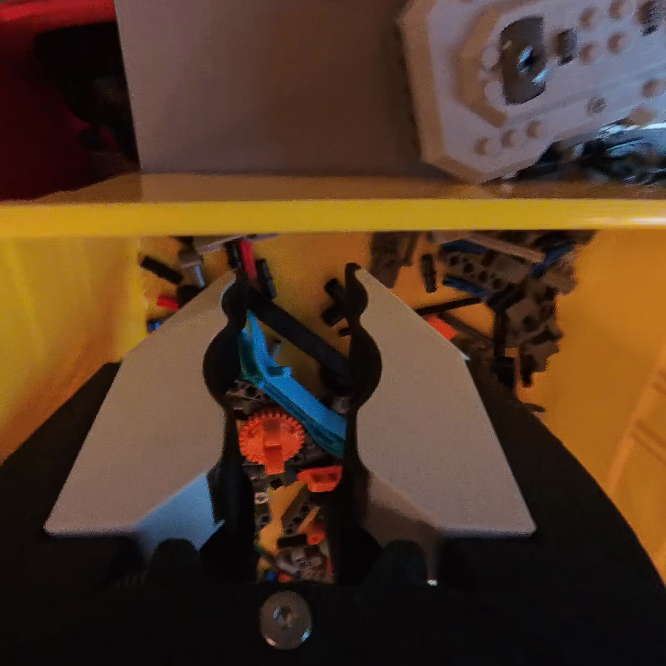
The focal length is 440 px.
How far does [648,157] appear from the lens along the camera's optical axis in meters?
0.185

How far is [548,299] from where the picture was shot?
0.672 feet

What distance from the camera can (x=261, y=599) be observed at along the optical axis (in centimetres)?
5.3

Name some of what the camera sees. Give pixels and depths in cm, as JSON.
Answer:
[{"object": "grey studded remote controller", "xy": [581, 25], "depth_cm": 12.3}, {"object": "red plastic container", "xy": [24, 82], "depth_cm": 54.8}, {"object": "orange toothed gear", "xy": [270, 440], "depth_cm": 19.5}, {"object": "yellow plastic bin", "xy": [285, 213], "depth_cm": 6.5}]

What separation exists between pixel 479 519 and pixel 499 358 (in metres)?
0.159

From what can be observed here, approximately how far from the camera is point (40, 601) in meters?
0.054

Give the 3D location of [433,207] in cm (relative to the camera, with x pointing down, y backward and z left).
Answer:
(-2.0, -7.0, -1.5)

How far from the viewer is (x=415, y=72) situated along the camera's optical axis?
12.8 cm

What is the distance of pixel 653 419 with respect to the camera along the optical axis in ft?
0.586

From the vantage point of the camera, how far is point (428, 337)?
103 millimetres

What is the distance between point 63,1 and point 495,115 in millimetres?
571

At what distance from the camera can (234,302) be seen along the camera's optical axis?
118mm

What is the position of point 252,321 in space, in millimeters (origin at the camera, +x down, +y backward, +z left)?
(-5, -176, 33)

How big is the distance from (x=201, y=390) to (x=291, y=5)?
4.99 inches

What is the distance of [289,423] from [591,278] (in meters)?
0.144
